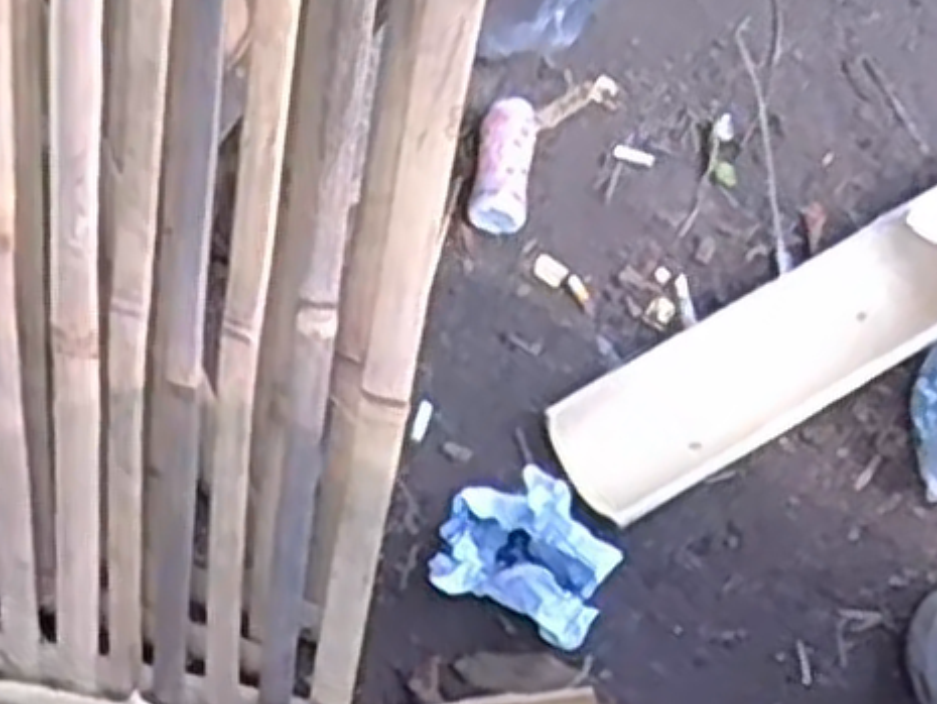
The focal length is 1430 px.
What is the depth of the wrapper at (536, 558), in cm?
81.1
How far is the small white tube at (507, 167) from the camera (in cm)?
94.3
